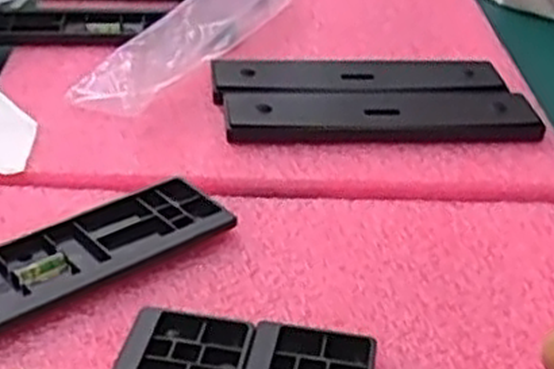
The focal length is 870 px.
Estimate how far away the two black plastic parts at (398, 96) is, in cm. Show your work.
Endpoints: (214, 100), (530, 102)
True size: about 16.6 cm
Apparent size = sqrt((530 - 214)^2 + (102 - 100)^2) = 316 px
Distance = focal length * true size / apparent size = 870 * 16.6 / 316 = 45.7 cm
